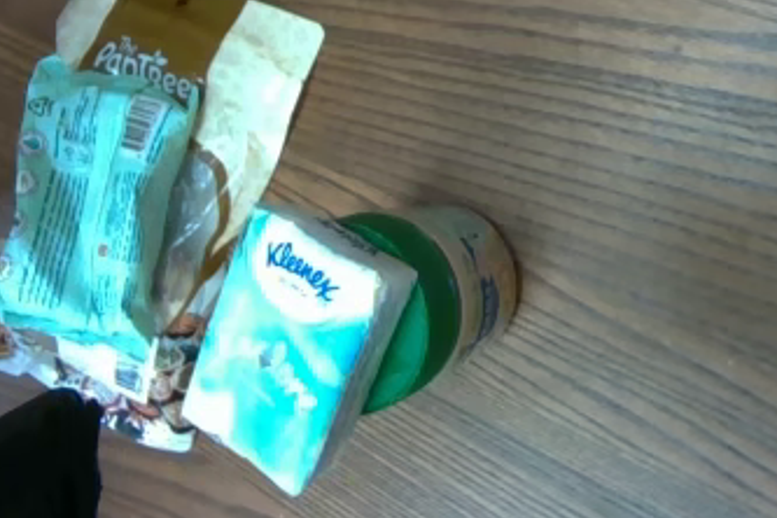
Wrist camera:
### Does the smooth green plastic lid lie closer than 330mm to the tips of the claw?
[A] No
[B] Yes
B

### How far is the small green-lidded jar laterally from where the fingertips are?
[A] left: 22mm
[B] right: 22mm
A

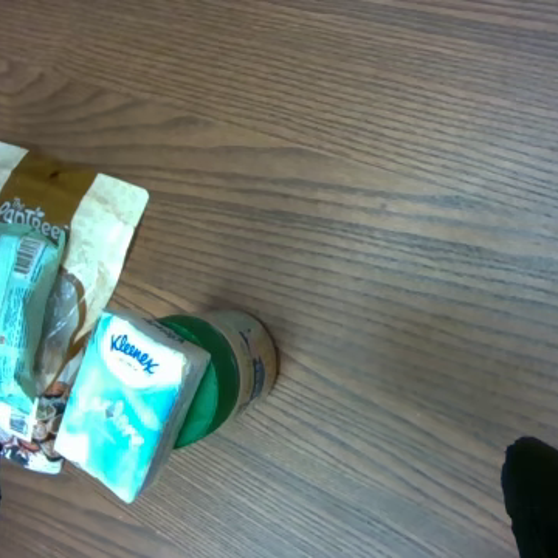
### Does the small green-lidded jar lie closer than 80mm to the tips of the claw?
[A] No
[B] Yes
A

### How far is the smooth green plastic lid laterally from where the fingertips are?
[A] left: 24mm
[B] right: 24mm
A

